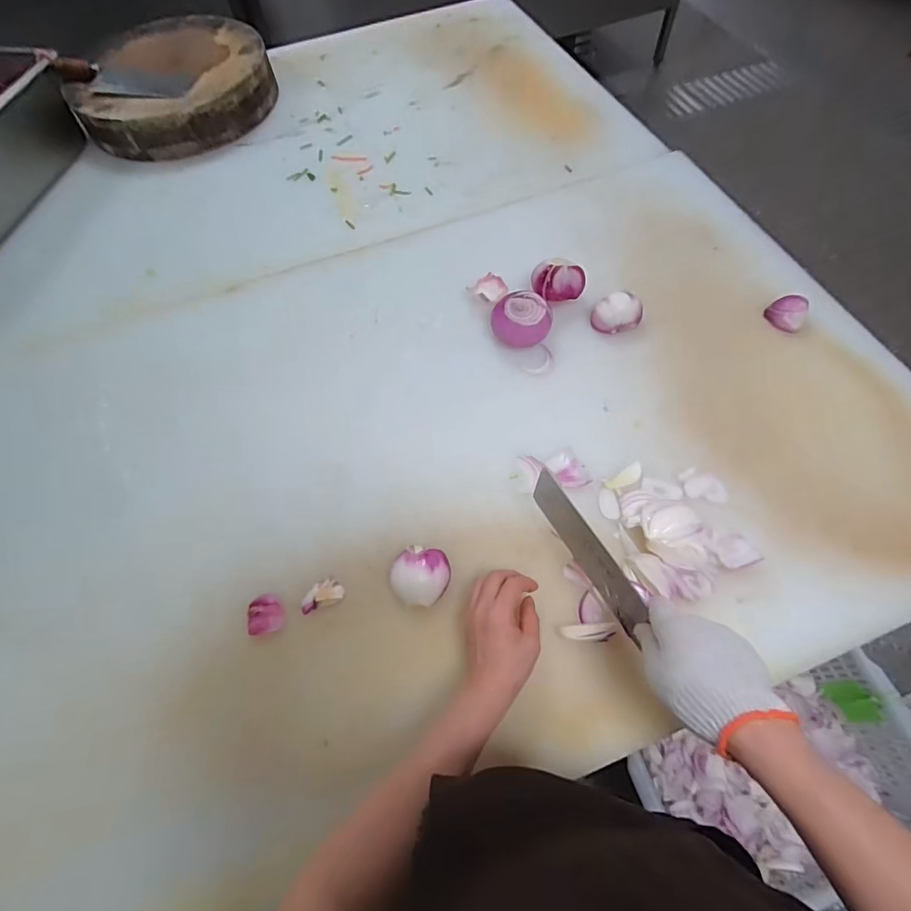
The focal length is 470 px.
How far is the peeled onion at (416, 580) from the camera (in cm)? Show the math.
Edges: (389, 575), (451, 575)
Actual size ≈ 6.9 cm
Size in the image = 451 − 389 = 62 px
Distance = focal length × actual size ÷ size in the image = 470 × 6.9 ÷ 62 = 52.3 cm
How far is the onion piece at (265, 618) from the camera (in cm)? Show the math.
Edges: (265, 594), (265, 635)
Actual size ≈ 4.6 cm
Size in the image = 635 − 594 = 41 px
Distance = focal length × actual size ÷ size in the image = 470 × 4.6 ÷ 41 = 52.7 cm
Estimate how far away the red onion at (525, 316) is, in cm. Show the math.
Edges: (490, 319), (552, 319)
Actual size ≈ 8.9 cm
Size in the image = 552 − 490 = 62 px
Distance = focal length × actual size ÷ size in the image = 470 × 8.9 ÷ 62 = 67.5 cm
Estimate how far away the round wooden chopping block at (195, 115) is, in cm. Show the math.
Edges: (60, 88), (278, 88)
Actual size ≈ 46.0 cm
Size in the image = 278 − 60 = 218 px
Distance = focal length × actual size ÷ size in the image = 470 × 46.0 ÷ 218 = 99.2 cm
